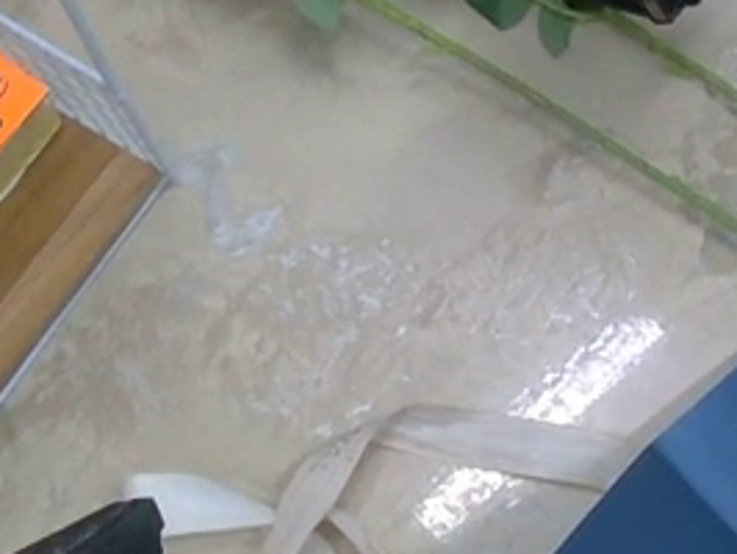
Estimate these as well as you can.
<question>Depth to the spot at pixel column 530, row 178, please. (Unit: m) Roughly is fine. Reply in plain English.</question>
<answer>The spot at pixel column 530, row 178 has a depth from the camera of 0.49 m.</answer>
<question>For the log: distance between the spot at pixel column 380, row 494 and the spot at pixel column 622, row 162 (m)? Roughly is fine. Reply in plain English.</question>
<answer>The distance from the spot at pixel column 380, row 494 to the spot at pixel column 622, row 162 is 0.18 m.</answer>
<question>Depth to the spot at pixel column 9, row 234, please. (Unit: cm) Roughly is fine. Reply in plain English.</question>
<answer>Looking through the camera, the spot at pixel column 9, row 234 is about 48 cm away.</answer>
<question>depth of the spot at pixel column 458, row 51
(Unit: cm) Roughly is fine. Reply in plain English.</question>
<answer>The distance between the lens and the spot at pixel column 458, row 51 is 51 cm.</answer>
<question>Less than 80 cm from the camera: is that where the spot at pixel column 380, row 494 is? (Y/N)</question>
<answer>Y</answer>
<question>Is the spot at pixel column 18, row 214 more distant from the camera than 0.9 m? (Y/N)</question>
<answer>N</answer>
